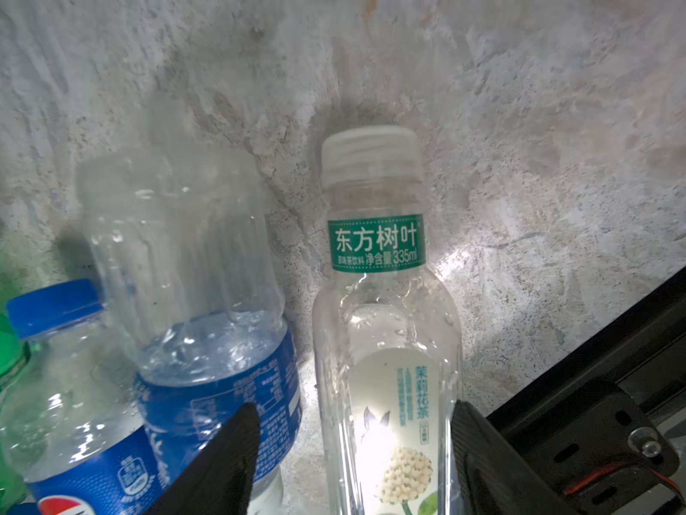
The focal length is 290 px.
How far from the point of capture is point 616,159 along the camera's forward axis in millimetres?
130

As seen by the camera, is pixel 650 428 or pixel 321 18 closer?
pixel 321 18

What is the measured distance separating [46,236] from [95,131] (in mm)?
61

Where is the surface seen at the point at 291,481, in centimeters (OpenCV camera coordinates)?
(-3.2, 13.4, 18.9)

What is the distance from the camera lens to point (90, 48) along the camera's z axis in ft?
0.441

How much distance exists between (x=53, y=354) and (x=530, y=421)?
0.258 m

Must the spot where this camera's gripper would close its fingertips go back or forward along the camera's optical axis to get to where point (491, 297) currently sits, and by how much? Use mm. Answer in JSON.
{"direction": "forward", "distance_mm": 55}

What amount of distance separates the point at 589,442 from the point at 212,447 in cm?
19.7

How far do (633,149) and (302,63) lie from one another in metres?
0.157

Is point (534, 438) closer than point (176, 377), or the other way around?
point (176, 377)

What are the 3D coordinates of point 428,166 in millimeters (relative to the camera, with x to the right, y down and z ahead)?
(42, -41, 137)

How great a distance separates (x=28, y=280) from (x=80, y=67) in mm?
110

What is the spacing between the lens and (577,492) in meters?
0.167

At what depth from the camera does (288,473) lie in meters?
0.188

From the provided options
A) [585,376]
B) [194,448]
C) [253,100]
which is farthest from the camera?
[585,376]

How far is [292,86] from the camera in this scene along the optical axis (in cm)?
13.2

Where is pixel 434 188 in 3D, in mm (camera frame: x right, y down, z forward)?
(45, -31, 139)

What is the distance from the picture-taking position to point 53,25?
5.24 inches

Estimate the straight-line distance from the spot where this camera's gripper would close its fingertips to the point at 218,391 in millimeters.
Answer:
53

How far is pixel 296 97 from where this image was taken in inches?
5.25

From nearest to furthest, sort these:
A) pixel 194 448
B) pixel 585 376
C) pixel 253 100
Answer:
pixel 194 448 < pixel 253 100 < pixel 585 376

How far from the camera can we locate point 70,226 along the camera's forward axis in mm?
156

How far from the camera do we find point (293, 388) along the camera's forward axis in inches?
5.24

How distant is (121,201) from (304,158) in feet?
0.315

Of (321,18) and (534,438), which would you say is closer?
(321,18)

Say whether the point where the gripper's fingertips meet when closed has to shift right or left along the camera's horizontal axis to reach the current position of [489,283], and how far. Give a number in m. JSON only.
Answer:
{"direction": "right", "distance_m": 0.074}

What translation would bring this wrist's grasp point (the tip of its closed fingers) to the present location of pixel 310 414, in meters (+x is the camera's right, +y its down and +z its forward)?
(-0.022, 0.038, 0.081)
